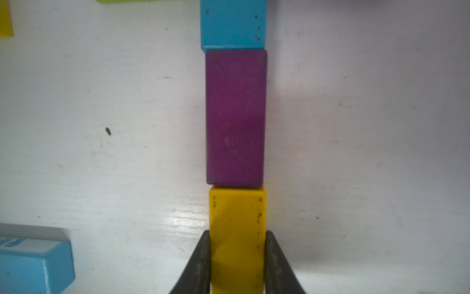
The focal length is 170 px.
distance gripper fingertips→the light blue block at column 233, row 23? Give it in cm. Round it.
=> Around 10 cm, I'd say.
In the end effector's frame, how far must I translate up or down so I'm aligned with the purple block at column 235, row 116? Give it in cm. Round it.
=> Move 6 cm up.
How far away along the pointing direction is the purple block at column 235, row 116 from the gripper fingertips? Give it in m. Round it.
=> It's 0.01 m.
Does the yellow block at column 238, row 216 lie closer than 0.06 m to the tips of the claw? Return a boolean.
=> true
